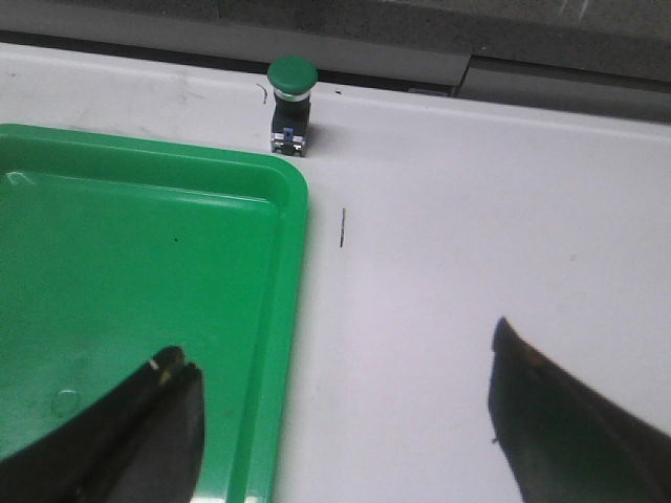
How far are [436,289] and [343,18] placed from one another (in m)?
0.24

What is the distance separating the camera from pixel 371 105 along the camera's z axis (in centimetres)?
49.2

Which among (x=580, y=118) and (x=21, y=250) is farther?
(x=580, y=118)

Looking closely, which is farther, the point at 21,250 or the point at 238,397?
the point at 21,250

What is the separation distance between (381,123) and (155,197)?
0.695 feet

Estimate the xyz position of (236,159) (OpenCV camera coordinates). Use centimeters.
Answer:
(-7.4, -6.1, 39.6)

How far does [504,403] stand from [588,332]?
315mm

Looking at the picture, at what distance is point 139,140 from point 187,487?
1.103 feet

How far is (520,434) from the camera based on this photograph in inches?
3.90

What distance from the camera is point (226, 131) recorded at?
0.45 meters

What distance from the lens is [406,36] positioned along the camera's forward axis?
1.460ft

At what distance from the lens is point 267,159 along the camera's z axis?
1.312 ft

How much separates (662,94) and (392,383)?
0.39 meters

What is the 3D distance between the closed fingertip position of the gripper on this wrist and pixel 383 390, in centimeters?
23.5

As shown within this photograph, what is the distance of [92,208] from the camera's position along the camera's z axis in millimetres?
393

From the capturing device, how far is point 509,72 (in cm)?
48.8

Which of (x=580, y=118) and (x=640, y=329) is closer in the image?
(x=640, y=329)

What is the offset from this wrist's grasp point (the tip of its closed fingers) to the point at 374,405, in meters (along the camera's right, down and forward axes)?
(0.024, 0.075, 0.218)

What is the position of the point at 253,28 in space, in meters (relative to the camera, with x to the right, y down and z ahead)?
(-0.070, -0.187, 0.461)

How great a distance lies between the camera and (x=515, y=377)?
10.0 cm

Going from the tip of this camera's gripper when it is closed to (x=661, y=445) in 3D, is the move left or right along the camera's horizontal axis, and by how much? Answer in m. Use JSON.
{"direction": "right", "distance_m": 0.042}

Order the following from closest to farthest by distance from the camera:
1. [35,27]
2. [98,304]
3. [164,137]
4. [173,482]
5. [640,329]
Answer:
[173,482], [98,304], [640,329], [164,137], [35,27]

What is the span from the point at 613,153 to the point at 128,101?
0.45m

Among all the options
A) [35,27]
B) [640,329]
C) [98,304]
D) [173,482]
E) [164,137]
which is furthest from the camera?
[35,27]

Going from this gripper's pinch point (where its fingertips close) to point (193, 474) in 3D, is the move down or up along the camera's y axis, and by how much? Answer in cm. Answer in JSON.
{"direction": "down", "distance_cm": 1.9}

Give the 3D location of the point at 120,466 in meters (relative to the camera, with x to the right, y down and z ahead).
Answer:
(-0.032, 0.034, 0.079)

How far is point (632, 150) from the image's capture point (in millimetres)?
493
